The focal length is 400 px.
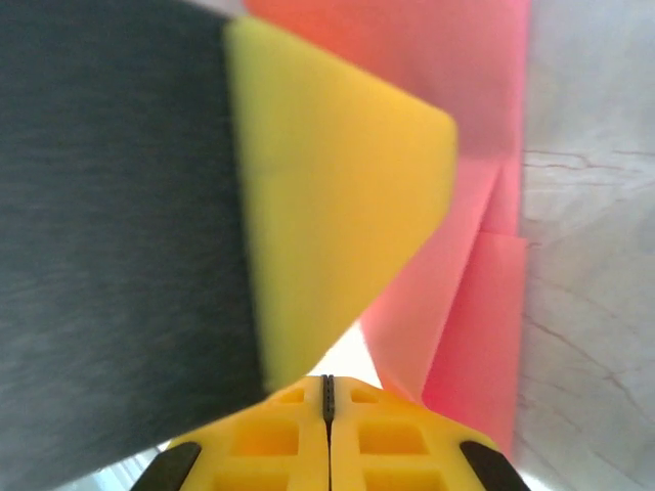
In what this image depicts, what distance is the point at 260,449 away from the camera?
0.234 ft

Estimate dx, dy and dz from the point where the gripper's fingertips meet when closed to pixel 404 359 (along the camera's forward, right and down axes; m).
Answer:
(0.000, 0.018, -0.009)

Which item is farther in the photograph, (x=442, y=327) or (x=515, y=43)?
(x=442, y=327)

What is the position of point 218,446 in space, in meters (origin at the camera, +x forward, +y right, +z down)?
(0.062, -0.016, 0.031)

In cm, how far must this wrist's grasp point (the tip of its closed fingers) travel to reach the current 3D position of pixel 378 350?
1.6

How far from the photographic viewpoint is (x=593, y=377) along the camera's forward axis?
0.070 metres

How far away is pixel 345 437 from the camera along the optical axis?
0.064 metres

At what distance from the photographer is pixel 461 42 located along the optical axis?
0.069 meters

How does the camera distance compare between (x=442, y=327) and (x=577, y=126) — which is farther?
(x=442, y=327)

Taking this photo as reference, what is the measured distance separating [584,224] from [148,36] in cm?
6.7

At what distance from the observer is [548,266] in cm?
7.0

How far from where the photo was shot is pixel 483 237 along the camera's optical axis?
0.075m

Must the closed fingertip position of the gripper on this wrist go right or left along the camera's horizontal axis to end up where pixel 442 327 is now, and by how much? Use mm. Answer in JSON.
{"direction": "right", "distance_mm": 24}

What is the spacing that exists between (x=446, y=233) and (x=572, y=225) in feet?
0.070

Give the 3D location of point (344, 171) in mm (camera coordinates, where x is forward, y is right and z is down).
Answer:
(38, 2, -7)

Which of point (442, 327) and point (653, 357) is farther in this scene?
point (442, 327)

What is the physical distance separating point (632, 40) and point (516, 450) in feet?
0.253

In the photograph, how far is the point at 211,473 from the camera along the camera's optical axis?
5.6cm

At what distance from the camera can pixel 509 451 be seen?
8.5cm

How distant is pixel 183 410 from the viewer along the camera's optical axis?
0.040 metres

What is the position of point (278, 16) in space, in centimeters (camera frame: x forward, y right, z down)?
(9.1, -1.0, -5.2)

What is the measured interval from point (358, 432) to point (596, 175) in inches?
2.22

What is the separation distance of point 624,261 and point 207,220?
64 mm
